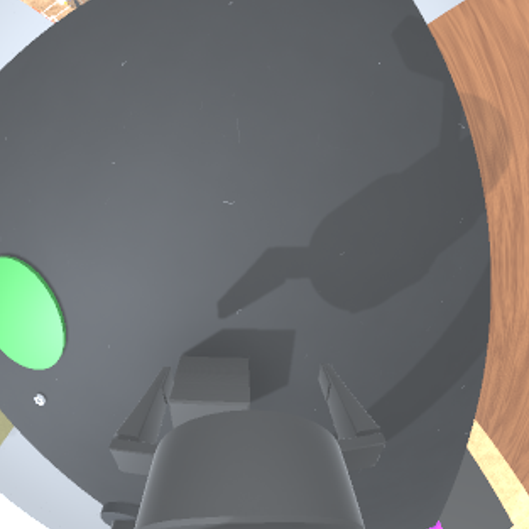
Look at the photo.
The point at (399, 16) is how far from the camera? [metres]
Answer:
0.102
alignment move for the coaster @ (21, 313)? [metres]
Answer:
left: 0.174, up: 0.016
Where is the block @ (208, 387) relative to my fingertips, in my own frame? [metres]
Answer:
left: 0.022, down: 0.016, forward: 0.008
